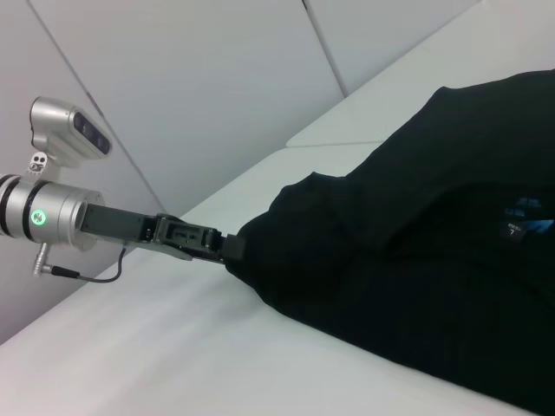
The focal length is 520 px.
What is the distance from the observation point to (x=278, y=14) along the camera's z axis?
0.93 meters

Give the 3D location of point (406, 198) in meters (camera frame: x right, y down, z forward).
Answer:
(0.118, -0.010, 0.500)

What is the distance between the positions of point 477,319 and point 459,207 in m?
0.14

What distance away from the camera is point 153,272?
26.32 inches

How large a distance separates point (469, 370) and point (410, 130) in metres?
0.42

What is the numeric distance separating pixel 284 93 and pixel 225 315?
1.892 feet

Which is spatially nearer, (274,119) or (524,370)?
(524,370)

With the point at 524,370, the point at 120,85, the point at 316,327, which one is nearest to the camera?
the point at 524,370

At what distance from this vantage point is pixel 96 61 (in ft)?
2.73

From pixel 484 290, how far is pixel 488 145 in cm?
22.7

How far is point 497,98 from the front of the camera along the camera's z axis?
24.29 inches

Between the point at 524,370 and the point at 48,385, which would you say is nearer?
the point at 524,370

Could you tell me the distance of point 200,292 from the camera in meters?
0.55

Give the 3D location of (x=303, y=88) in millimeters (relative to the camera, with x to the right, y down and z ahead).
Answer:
(40, -224, 977)

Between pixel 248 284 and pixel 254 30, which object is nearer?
pixel 248 284

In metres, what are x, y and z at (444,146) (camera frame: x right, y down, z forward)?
(0.175, -0.068, 0.570)

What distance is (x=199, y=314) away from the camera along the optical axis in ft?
1.66

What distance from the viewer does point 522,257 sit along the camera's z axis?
1.138 feet

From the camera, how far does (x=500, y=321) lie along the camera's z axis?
309 mm

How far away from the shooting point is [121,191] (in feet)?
2.92

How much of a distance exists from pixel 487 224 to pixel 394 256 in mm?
74

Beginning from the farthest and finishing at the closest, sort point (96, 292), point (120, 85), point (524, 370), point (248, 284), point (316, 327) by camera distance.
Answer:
1. point (120, 85)
2. point (96, 292)
3. point (248, 284)
4. point (316, 327)
5. point (524, 370)

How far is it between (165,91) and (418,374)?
70.0cm
